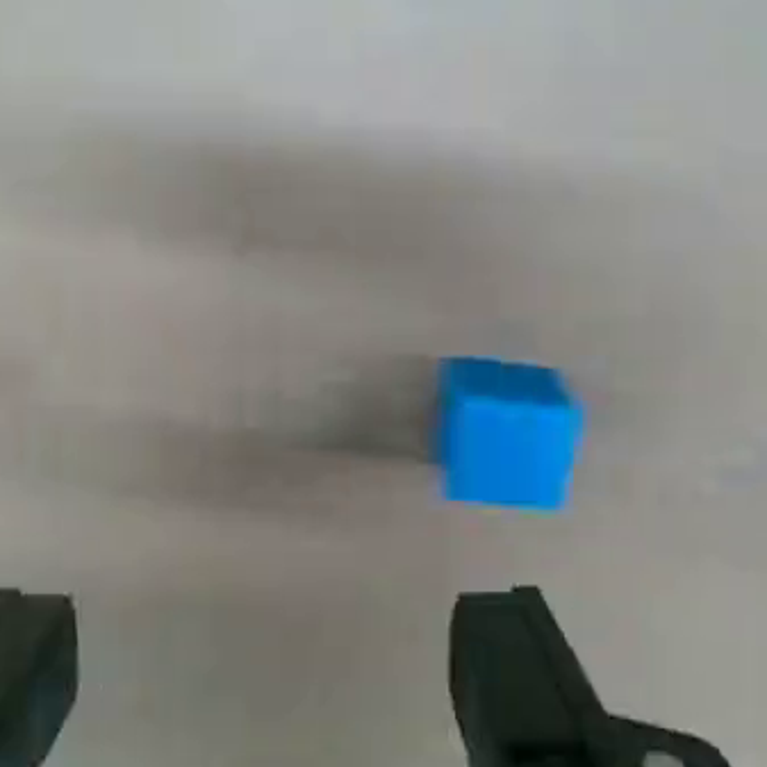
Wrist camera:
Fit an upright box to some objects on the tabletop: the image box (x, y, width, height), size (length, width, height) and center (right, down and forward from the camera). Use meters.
1. blue cube: [437, 357, 146, 153]; [0.038, 0.035, 0.041]; [0.035, 0.013, 0.278] m

